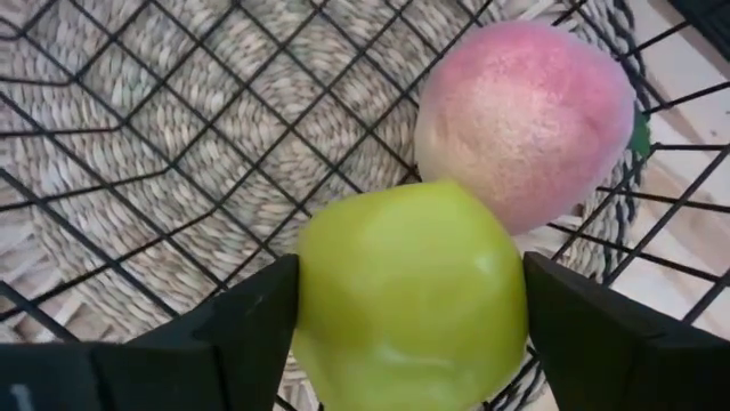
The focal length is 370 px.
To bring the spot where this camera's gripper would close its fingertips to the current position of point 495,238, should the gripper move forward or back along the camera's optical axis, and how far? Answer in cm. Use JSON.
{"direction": "back", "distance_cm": 2.0}

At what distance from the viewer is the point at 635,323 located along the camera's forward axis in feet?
0.210

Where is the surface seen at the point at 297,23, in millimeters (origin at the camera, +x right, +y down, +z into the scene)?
(-34, -88, 177)

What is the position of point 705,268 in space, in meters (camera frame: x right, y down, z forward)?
(0.185, 0.034, 0.201)

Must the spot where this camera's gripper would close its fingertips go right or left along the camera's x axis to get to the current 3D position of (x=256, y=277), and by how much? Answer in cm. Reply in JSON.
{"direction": "left", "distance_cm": 3.7}

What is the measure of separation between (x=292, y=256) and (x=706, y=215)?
22.6cm

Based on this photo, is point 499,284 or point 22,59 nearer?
point 499,284

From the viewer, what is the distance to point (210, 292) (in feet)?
0.590

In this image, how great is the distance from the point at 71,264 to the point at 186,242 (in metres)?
0.055

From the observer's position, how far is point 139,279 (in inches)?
6.97

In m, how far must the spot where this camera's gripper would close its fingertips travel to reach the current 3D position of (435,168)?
0.048

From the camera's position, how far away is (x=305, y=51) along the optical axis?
17.8 centimetres

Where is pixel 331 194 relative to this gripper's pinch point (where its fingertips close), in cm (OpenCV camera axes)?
(-2.8, -2.5, 7.3)

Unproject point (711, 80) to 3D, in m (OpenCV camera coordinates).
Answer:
(0.182, -0.067, 0.194)

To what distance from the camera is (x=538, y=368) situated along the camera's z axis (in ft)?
0.648

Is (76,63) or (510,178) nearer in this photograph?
(510,178)

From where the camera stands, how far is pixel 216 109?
175mm

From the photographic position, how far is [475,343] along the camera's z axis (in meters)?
0.081

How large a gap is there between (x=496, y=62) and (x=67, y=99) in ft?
0.621

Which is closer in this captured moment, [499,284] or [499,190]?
[499,284]

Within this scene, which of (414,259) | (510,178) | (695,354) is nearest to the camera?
(695,354)

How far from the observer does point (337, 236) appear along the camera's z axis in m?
0.089

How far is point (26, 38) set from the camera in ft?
0.551

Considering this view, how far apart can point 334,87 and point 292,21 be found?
37 mm

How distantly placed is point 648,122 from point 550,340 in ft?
0.561

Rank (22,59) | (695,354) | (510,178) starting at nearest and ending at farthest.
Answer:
(695,354)
(510,178)
(22,59)

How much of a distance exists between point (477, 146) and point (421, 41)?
8.0 centimetres
